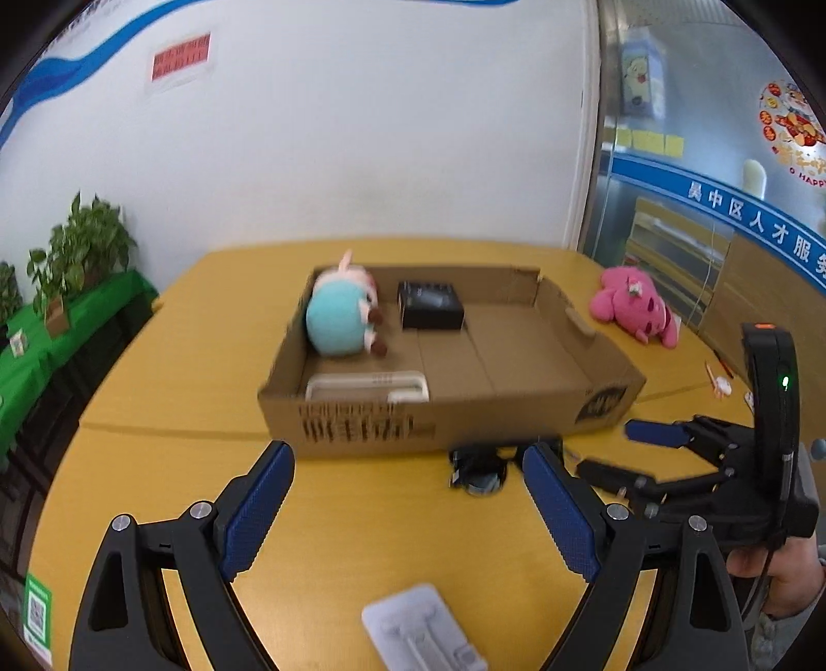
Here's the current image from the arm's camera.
The black charger box at (426, 306) is how far from the shallow cardboard box at (526, 369)?
Answer:
It's about 7.2 inches.
With the gripper opened to 8.5 inches, will the black charger box at (426, 306) fit between the fingers?
Answer:
yep
How far is the pink plush bear from where the picture was taken?
Answer:
Estimated at 21.3 inches.
